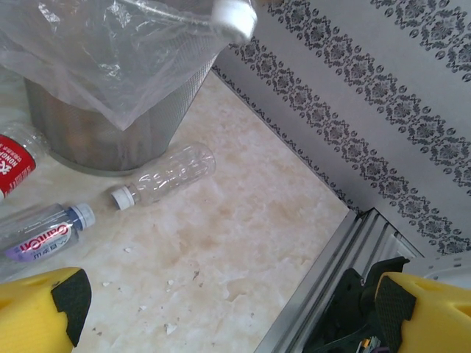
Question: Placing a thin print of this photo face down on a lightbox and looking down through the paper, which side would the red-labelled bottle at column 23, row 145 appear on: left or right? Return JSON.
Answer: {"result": "right"}

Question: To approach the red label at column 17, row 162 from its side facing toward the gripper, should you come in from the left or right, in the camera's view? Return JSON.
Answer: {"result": "right"}

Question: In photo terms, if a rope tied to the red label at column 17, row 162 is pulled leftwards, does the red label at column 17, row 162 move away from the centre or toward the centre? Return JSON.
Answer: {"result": "away from the centre"}

